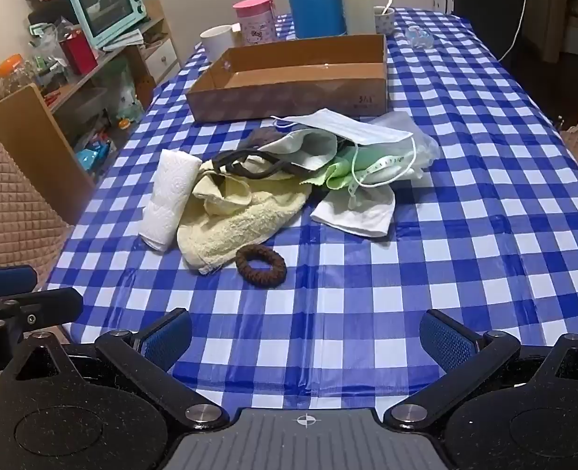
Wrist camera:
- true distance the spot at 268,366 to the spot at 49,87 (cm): 122
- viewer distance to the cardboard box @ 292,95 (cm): 52
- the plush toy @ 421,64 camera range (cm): Not visible.
